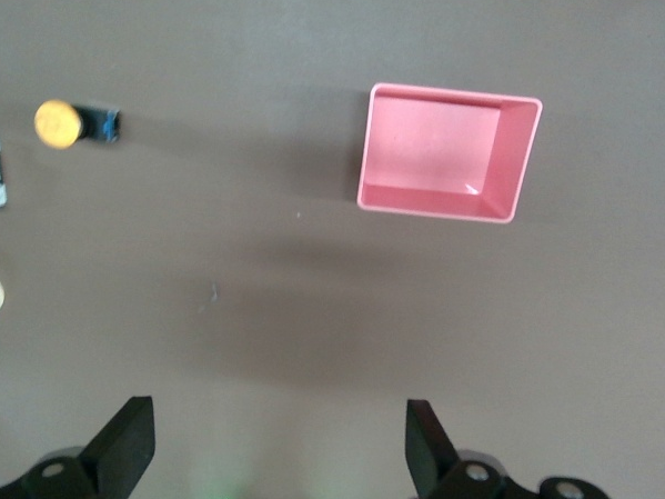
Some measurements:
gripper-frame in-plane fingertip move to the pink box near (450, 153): right: 15.5 cm, up: 13.0 cm
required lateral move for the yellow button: left
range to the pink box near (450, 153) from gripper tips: 35.7 cm
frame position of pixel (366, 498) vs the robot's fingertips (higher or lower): lower
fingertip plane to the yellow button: 22.8 cm
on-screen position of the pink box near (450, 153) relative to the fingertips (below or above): above
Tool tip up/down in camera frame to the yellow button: up
